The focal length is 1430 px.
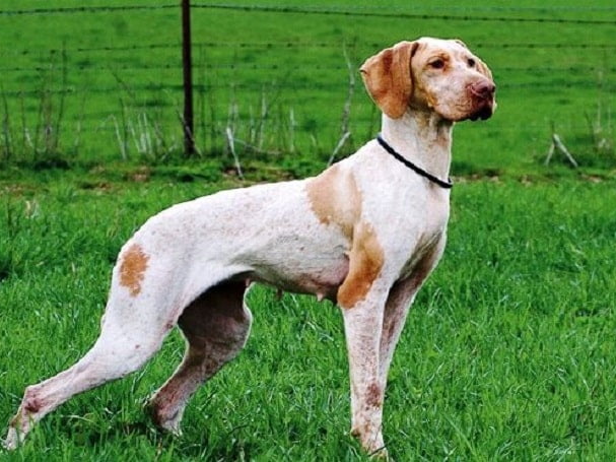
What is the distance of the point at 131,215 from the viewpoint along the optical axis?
32.2 ft

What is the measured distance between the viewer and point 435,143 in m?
4.99

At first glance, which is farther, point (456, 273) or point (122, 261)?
point (456, 273)

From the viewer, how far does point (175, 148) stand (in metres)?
13.2

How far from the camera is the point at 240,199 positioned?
16.8 feet

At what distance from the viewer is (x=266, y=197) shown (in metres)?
5.12

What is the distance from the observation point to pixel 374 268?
487cm

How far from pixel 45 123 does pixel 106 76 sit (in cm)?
802

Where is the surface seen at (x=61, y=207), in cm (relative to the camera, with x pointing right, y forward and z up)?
(-180, 1043, 17)

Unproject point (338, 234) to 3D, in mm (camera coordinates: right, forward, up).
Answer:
(107, 4996, -11)

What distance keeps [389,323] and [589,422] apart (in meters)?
1.02

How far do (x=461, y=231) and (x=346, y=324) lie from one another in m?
4.49

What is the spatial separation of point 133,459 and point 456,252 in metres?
4.10

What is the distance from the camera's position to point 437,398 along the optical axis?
6.00 metres

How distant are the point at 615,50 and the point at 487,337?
1886cm

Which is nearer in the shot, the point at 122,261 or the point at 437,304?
the point at 122,261

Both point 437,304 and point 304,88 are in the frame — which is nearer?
point 437,304

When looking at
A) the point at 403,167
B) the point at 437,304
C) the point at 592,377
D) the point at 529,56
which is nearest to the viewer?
the point at 403,167

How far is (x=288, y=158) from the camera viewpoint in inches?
513

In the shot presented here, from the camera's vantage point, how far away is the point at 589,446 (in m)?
5.26

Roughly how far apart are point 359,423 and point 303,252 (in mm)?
636

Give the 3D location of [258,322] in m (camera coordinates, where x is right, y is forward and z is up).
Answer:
(-0.25, 7.25, -0.46)

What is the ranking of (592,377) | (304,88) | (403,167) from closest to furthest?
(403,167)
(592,377)
(304,88)
